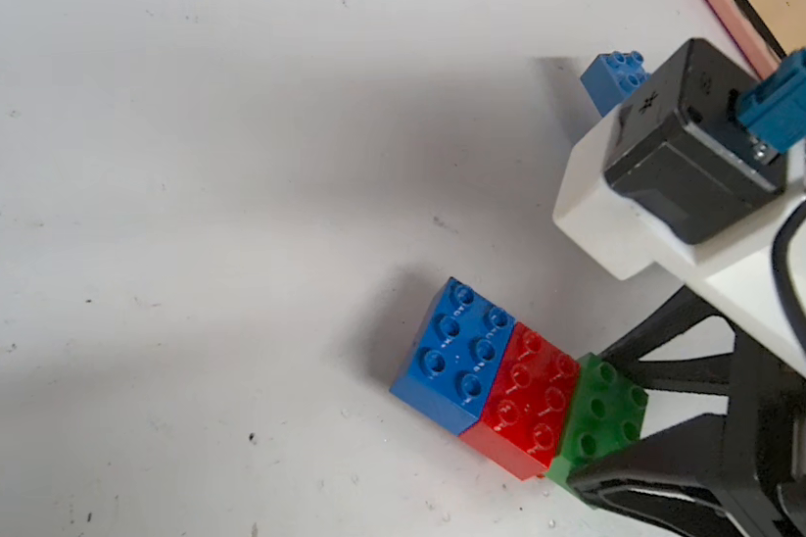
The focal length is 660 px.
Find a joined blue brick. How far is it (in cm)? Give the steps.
Position in the image: (458, 351)
Opposite edges: (428, 415), (486, 300)
Size in the image = sqrt((486 - 428)**2 + (415 - 300)**2) = 129 px
True size ~ 5.0 cm
Distance = focal length * true size / size in the image = 660 * 5.0 / 129 = 25.6 cm
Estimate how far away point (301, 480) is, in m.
0.248
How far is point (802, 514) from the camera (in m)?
0.170
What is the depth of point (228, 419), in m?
0.247
